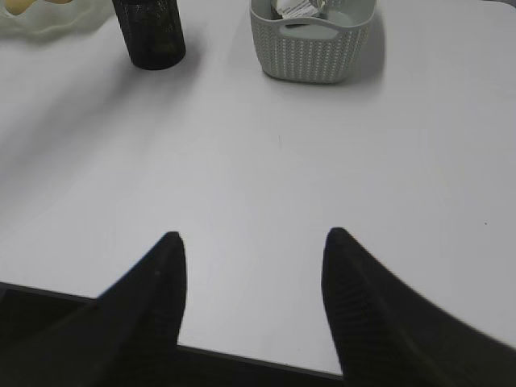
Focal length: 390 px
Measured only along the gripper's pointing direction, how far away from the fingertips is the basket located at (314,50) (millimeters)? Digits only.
383
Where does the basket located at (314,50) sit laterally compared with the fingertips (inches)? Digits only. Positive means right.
3.0
